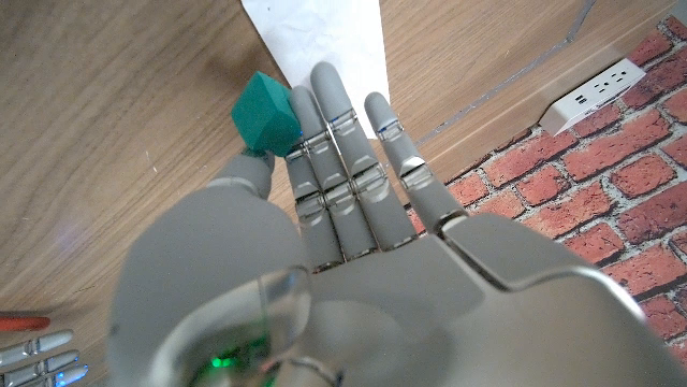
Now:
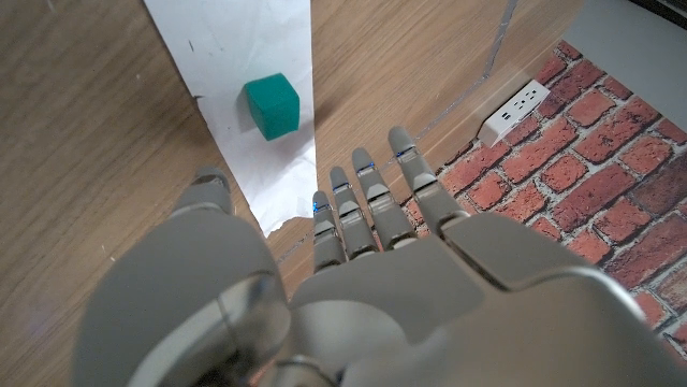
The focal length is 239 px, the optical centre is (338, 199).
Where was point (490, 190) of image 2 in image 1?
[543, 185]
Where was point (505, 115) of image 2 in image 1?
[579, 98]
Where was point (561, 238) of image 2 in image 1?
[625, 249]
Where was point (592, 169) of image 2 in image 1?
[681, 175]
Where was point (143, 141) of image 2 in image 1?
[191, 32]
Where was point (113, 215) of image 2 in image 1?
[158, 118]
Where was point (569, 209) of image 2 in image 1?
[641, 218]
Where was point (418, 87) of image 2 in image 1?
[487, 36]
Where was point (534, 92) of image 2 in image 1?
[622, 74]
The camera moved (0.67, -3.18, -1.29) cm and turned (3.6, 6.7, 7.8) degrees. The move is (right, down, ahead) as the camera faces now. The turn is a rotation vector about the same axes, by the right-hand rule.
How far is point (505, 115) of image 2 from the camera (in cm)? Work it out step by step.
Same point in image 1: (579, 98)
Lens distortion: small, but non-square pixels can throw off triangulation
Estimated depth ≈ 53.6 cm
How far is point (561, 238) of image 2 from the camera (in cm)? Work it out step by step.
Same point in image 1: (625, 249)
Lens distortion: small
Without the rotation = (625, 249) rotated by (-3.6, -6.7, -7.8) degrees = (572, 224)
Disparity in y = 224 − 238 = -14 px
Pixels from centre = 224 − 199 = 25 px
Depth = (focal length × move down − pixels from centre × move ahead) / disparity = (239 × (-3.18) − 25 × (-1.29)) / (-14) = (-760.02 − (-32.25)) / (-14) = -727.77 / (-14) = 52.0 cm
